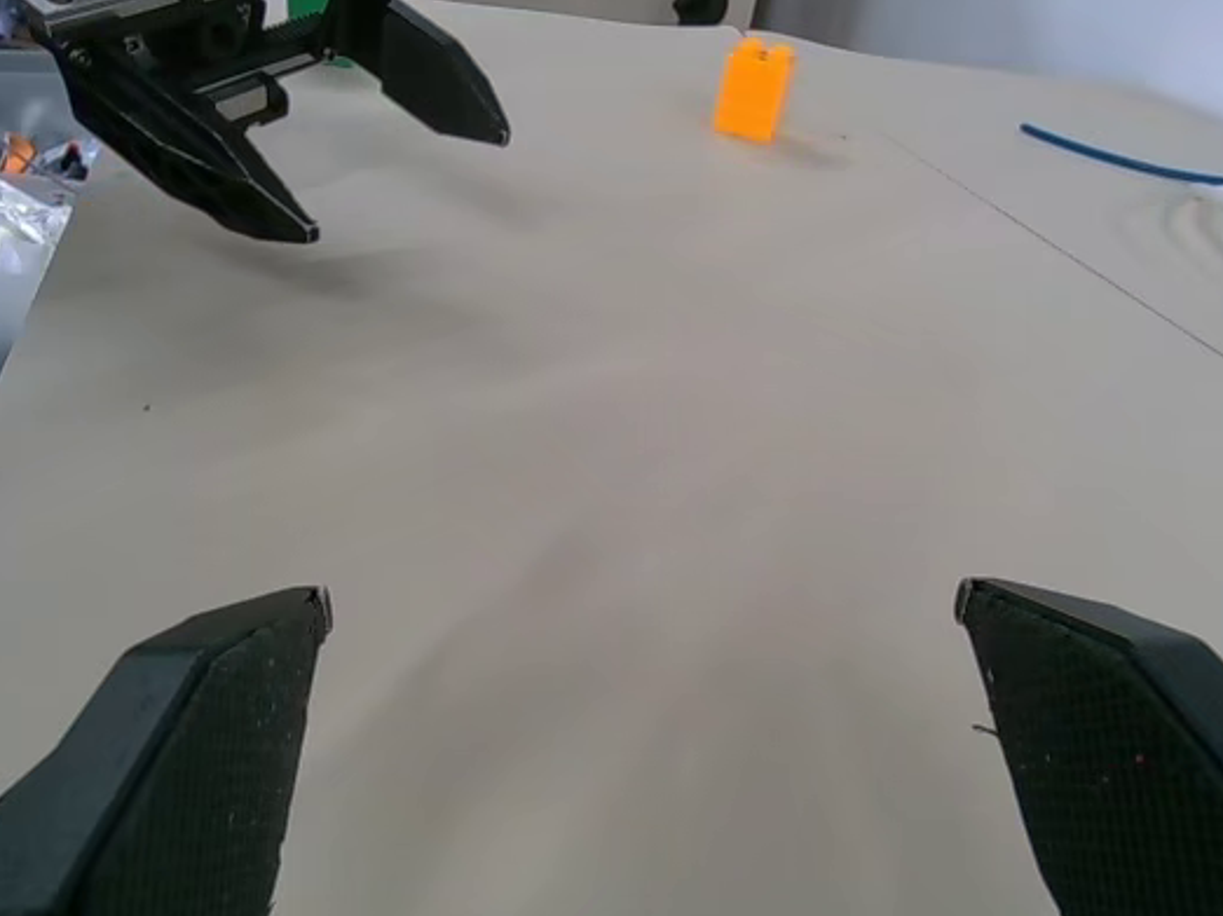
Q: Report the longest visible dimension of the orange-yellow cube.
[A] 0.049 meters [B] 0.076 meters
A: A
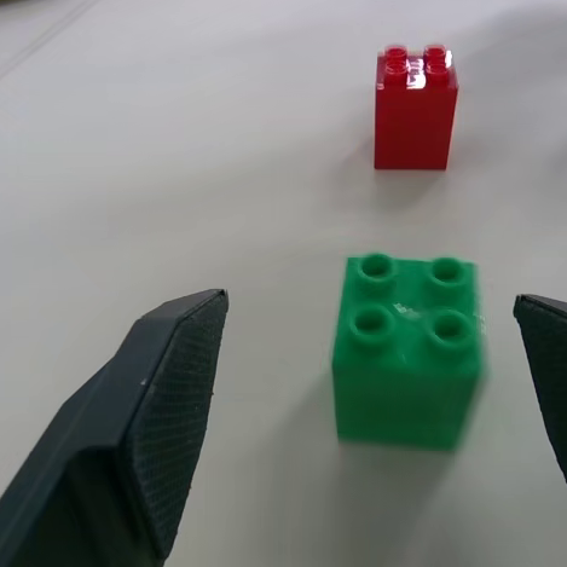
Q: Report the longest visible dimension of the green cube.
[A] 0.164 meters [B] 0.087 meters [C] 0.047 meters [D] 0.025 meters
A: C
